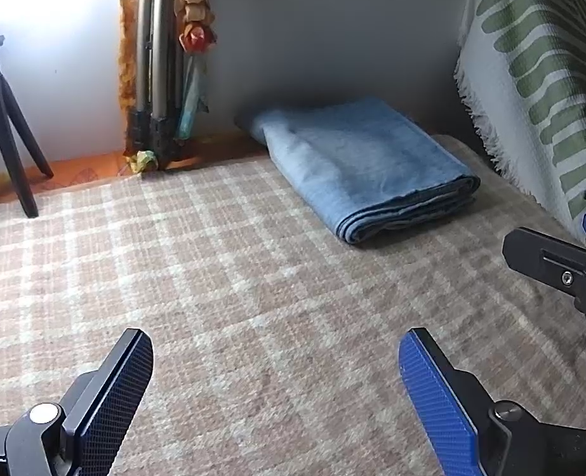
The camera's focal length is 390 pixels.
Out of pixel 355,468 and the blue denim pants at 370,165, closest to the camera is pixel 355,468.
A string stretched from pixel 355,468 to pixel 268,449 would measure six centimetres.
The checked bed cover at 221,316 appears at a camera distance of thirty-one centimetres.
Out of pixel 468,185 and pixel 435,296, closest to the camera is pixel 435,296.
